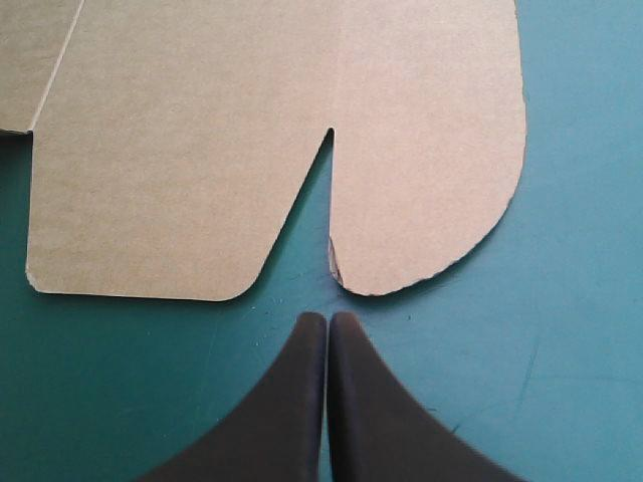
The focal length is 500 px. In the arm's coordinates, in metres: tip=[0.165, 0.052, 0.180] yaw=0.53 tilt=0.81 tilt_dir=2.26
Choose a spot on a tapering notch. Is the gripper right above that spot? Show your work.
Tapering notch: pixel (319, 211)
Going straight down, the gripper lands at: (357, 391)
Gap right in the picture ≈ -0.018 m
Gap up in the picture ≈ 0.085 m
Picture right, in the arm's axes = (cos(yaw), sin(yaw)) = (cos(0.53), sin(0.53)) = (0.863, 0.506)
Picture up, in the arm's axes = (-sin(yaw), cos(yaw)) = (-0.506, 0.863)
Move = gap right × picture right + gap up × picture up = -0.018 × (0.863, 0.506) + 0.085 × (-0.506, 0.863) = (-0.059, 0.064) m
Target = tip + move = (0.165, 0.052) + (-0.059, 0.064) = (0.106, 0.116) m
Length of the move = √((-0.059)² + 0.064²) = 0.087 m
Lined up (within 0.02 m)? 0.087 ≥ 0.02, so no
